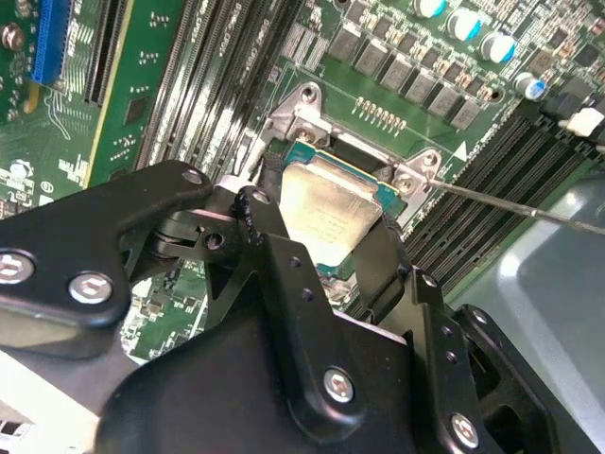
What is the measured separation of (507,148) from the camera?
0.148 m

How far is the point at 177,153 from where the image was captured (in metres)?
0.150

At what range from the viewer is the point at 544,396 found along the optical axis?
0.091m

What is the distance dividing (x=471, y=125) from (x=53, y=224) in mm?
140

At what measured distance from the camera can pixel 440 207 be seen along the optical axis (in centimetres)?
16.5

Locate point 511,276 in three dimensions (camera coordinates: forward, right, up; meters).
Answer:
(0.175, 0.099, -0.024)

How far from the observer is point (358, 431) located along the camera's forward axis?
0.208 feet

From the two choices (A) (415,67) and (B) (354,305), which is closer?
(A) (415,67)

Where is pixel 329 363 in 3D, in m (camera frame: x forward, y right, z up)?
(0.064, 0.005, -0.024)

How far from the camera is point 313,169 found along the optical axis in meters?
0.136

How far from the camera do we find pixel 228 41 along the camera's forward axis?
0.126 meters

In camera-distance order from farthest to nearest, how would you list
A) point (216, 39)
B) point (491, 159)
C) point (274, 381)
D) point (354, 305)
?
point (354, 305)
point (491, 159)
point (216, 39)
point (274, 381)

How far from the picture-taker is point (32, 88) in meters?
0.128

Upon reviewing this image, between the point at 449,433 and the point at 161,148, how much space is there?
0.134m

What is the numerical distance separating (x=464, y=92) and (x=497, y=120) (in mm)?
19

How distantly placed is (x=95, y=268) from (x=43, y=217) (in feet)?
0.050

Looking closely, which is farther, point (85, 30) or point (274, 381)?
point (85, 30)

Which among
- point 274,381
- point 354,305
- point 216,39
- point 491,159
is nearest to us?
point 274,381

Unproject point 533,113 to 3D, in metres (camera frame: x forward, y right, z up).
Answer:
(0.131, 0.082, 0.039)

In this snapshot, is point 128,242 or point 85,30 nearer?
point 128,242

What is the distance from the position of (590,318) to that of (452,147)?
8.1 centimetres

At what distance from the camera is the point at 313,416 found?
57 millimetres

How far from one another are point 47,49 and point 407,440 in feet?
0.495
